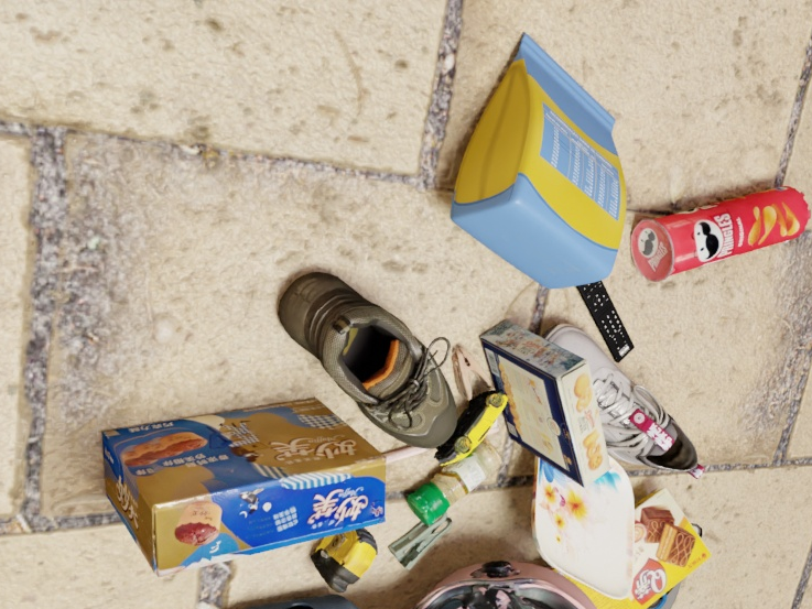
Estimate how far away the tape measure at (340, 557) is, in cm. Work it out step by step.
Opposite edges: (320, 574), (374, 537)
True size across the line of sight ~ 6.8 cm
Apparent size = sqrt((374 - 320)**2 + (574 - 537)**2) = 65 px
Focal length ~ 1010 px
Depth = focal length * true size / apparent size = 1010 * 6.8 / 65 = 105.7 cm
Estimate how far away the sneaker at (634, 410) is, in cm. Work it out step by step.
Opposite edges: (559, 324), (697, 478)
True size across the line of sight ~ 23.9 cm
Apparent size = sqrt((697 - 559)**2 + (478 - 324)**2) = 207 px
Depth = focal length * true size / apparent size = 1010 * 23.9 / 207 = 116.6 cm
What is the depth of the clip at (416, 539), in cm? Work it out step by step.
Opposite edges: (401, 565), (449, 517)
True size across the line of sight ~ 7.5 cm
Apparent size = sqrt((449 - 401)**2 + (565 - 517)**2) = 68 px
Depth = focal length * true size / apparent size = 1010 * 7.5 / 68 = 111.4 cm
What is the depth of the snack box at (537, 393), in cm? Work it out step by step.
Opposite edges: (525, 329), (574, 481)
True size across the line of sight ~ 17.1 cm
Apparent size = sqrt((574 - 525)**2 + (481 - 329)**2) = 160 px
Depth = focal length * true size / apparent size = 1010 * 17.1 / 160 = 107.9 cm
